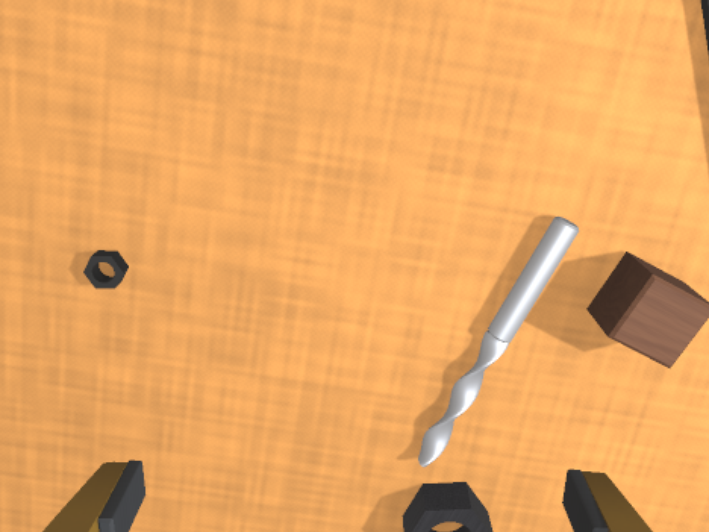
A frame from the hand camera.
Q1. In this picture, how far from the camera is the cube @ (649, 309)?
A1. about 0.226 metres

Q2. Which one is closer up, the surface at (558, 8) or the surface at (18, 323)?
A2. the surface at (558, 8)

Q3. Distance of the nut @ (99, 276) from the lens?
A3. about 0.251 metres

Q4. How far off is the surface at (641, 499) from the cube @ (649, 309)?
A4. about 0.106 metres

